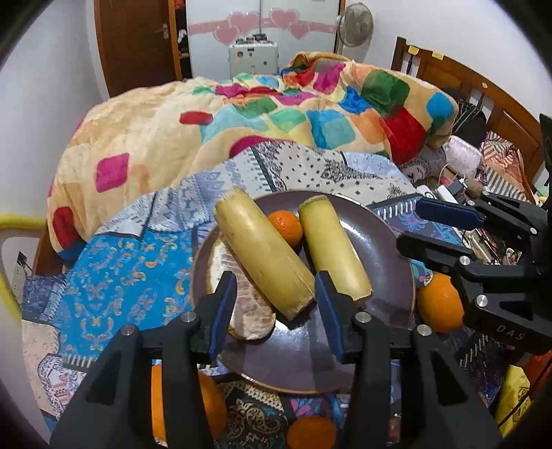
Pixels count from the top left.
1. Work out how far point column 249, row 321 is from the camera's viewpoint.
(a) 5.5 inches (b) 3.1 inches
(a)
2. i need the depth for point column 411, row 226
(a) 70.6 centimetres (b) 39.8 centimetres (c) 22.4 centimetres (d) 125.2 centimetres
(c)
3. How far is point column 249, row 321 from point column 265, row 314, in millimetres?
15 millimetres
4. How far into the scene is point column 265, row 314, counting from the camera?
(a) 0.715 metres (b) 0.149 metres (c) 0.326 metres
(b)
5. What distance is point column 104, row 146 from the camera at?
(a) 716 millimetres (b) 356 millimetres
(b)
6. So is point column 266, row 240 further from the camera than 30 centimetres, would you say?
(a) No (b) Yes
(a)
